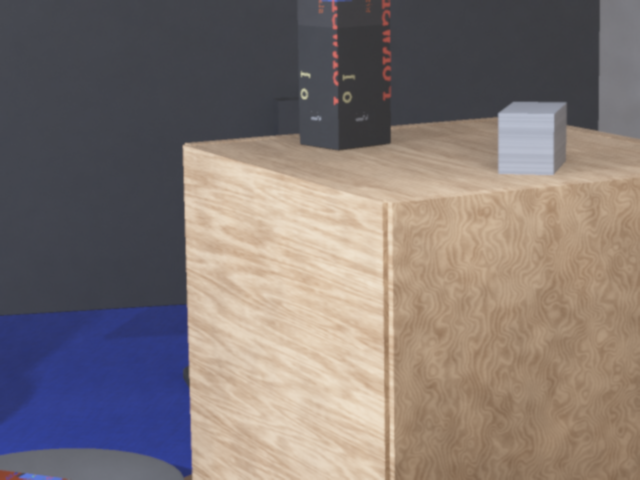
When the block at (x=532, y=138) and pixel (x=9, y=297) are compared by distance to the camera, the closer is the block at (x=532, y=138).
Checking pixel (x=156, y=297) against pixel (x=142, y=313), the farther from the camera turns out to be pixel (x=142, y=313).
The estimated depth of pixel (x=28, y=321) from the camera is 2.2 m.
